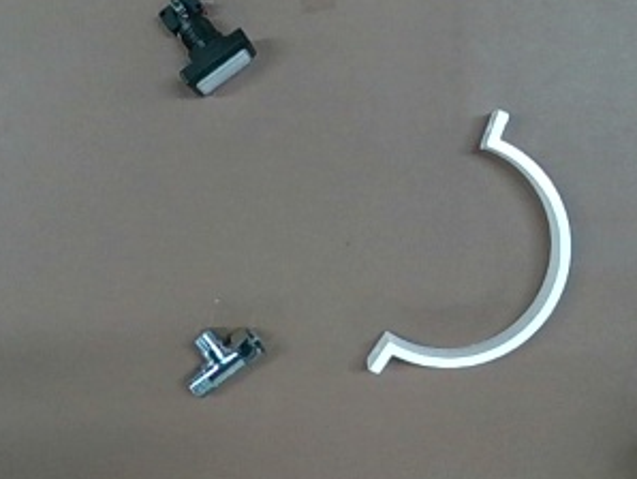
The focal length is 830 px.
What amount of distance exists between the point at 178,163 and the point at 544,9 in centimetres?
26.7

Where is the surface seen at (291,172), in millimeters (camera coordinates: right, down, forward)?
(-19, -46, 573)

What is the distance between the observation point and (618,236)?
578 millimetres

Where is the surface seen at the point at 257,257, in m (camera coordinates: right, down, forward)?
(-0.043, 0.013, 0.577)

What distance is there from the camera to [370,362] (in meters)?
0.569

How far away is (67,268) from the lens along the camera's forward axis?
0.577 meters

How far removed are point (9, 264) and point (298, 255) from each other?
0.205m

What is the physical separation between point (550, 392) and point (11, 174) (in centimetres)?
40.7

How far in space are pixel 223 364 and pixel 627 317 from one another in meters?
0.280

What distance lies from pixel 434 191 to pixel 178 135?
0.180m

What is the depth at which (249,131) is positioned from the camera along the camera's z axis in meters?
0.571

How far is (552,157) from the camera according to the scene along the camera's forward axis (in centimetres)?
57.4

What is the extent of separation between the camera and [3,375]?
582 millimetres

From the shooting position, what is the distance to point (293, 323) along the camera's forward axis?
22.87 inches

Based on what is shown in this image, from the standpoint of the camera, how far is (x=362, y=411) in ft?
1.922

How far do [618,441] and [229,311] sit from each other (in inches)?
11.33

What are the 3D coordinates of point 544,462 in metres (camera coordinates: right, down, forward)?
(0.158, 0.158, 0.590)

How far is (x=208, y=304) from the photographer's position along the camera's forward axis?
22.81 inches
